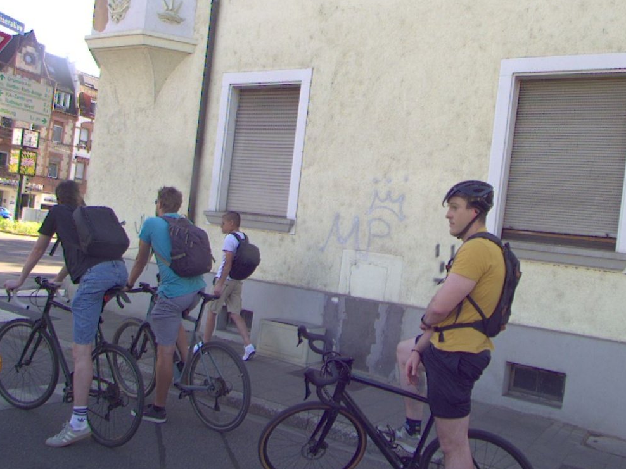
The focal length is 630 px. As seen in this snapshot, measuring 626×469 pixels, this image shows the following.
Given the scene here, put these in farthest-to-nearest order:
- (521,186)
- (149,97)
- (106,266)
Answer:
(149,97)
(521,186)
(106,266)

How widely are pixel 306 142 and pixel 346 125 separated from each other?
0.61m

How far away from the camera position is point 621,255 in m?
5.91

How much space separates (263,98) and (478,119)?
3.21m

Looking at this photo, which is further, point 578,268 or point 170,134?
point 170,134

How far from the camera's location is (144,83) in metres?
9.78

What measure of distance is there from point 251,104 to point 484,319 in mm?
6362

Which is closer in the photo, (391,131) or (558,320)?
(558,320)

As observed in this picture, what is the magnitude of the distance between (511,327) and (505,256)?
37 centimetres

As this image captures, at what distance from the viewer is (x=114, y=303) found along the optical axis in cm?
456

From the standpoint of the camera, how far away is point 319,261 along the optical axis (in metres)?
7.93

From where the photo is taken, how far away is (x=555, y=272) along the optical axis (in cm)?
636

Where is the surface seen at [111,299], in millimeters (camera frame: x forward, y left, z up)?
(4438, 1421, -444)

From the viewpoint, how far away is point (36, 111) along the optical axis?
11.1 metres

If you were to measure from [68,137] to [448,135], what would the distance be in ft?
217

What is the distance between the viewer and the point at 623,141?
624 centimetres

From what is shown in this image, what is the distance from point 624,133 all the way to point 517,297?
12.8ft

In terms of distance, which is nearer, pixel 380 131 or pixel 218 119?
pixel 380 131

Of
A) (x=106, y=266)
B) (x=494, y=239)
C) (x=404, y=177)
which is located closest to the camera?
(x=494, y=239)

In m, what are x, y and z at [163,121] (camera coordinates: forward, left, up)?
(9.60, 2.25, 1.64)

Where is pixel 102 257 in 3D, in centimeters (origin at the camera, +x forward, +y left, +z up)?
(434, 144, -15)

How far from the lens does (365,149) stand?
767 cm

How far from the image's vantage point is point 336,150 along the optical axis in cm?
789
